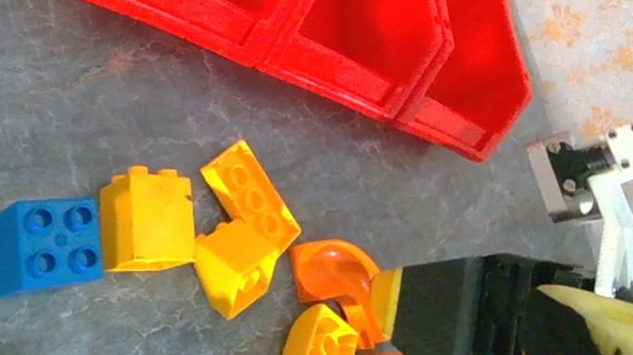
[request] Is the yellow block at column 233, row 258 too wide relative to a 60 mm gripper opening?
[reply] no
[request] Left or right: which way does the blue brick at column 44, row 242 travel to reach the yellow block at column 233, row 258 in this shot?
[reply] right
